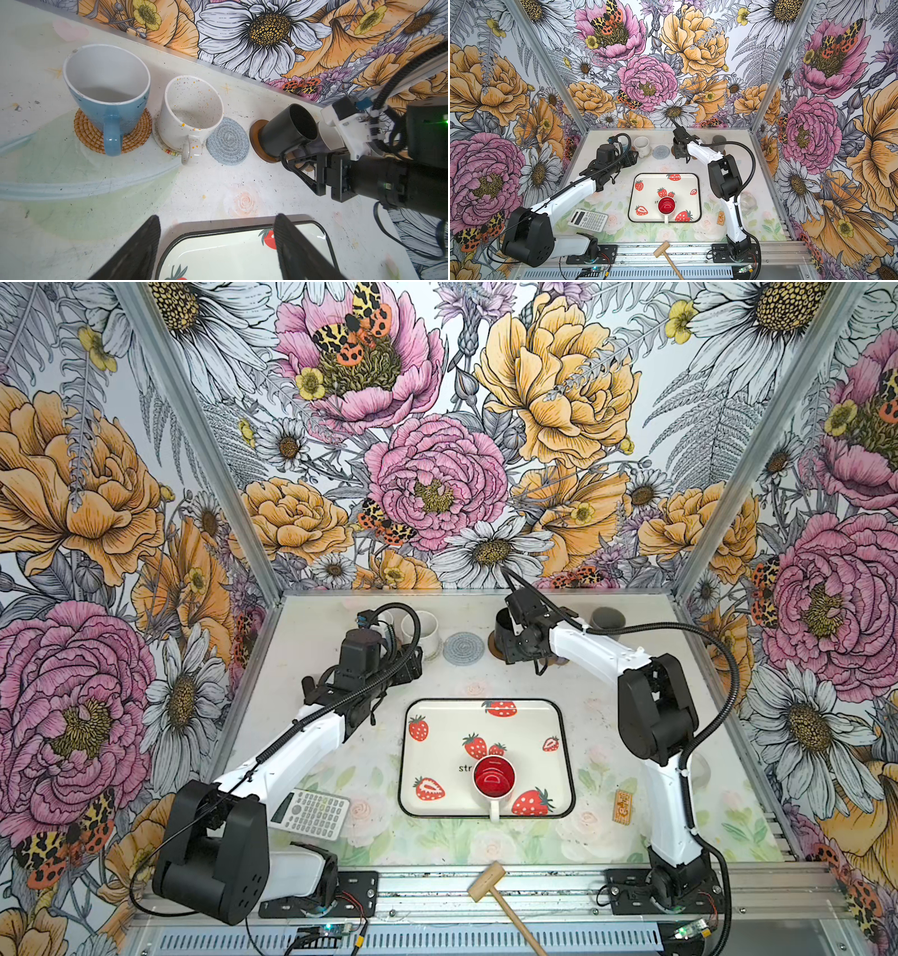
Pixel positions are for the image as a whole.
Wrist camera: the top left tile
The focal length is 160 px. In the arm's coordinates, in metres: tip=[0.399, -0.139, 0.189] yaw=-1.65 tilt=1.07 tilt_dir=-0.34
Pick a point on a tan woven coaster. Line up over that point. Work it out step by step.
Tan woven coaster: pixel (136, 140)
Where the gripper would land: (165, 232)
Offset right in the picture ≈ -0.069 m
Offset up in the picture ≈ 0.125 m
Picture right, in the arm's axes = (cos(yaw), sin(yaw)) = (cos(-1.65), sin(-1.65)) = (-0.079, -0.997)
Picture up, in the arm's axes = (-sin(yaw), cos(yaw)) = (0.997, -0.079)
Move = offset right · picture right + offset up · picture up = -0.069 · (-0.079, -0.997) + 0.125 · (0.997, -0.079) = (0.130, 0.059) m
Goal = tip + move = (0.399, -0.139) + (0.130, 0.059) = (0.529, -0.080) m
Length of the move = √(0.130² + 0.059²) = 0.143 m
Lined up already (within 0.02 m)? 0.143 ≥ 0.02, so no
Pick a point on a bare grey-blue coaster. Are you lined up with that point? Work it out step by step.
Bare grey-blue coaster: pixel (227, 143)
Where the gripper would land: (165, 232)
Offset right in the picture ≈ 0.104 m
Offset up in the picture ≈ 0.158 m
Picture right, in the arm's axes = (cos(yaw), sin(yaw)) = (cos(-1.65), sin(-1.65)) = (-0.079, -0.997)
Picture up, in the arm's axes = (-sin(yaw), cos(yaw)) = (0.997, -0.079)
Move = offset right · picture right + offset up · picture up = 0.104 · (-0.079, -0.997) + 0.158 · (0.997, -0.079) = (0.149, -0.116) m
Goal = tip + move = (0.399, -0.139) + (0.149, -0.116) = (0.548, -0.255) m
Length of the move = √(0.149² + (-0.116)²) = 0.189 m
Lined up (within 0.02 m)? 0.189 ≥ 0.02, so no
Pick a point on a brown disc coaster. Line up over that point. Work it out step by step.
Brown disc coaster: pixel (256, 143)
Where the gripper would land: (165, 232)
Offset right in the picture ≈ 0.183 m
Offset up in the picture ≈ 0.173 m
Picture right, in the arm's axes = (cos(yaw), sin(yaw)) = (cos(-1.65), sin(-1.65)) = (-0.079, -0.997)
Picture up, in the arm's axes = (-sin(yaw), cos(yaw)) = (0.997, -0.079)
Move = offset right · picture right + offset up · picture up = 0.183 · (-0.079, -0.997) + 0.173 · (0.997, -0.079) = (0.158, -0.196) m
Goal = tip + move = (0.399, -0.139) + (0.158, -0.196) = (0.557, -0.335) m
Length of the move = √(0.158² + (-0.196)²) = 0.252 m
Lined up already (within 0.02 m)? 0.252 ≥ 0.02, so no
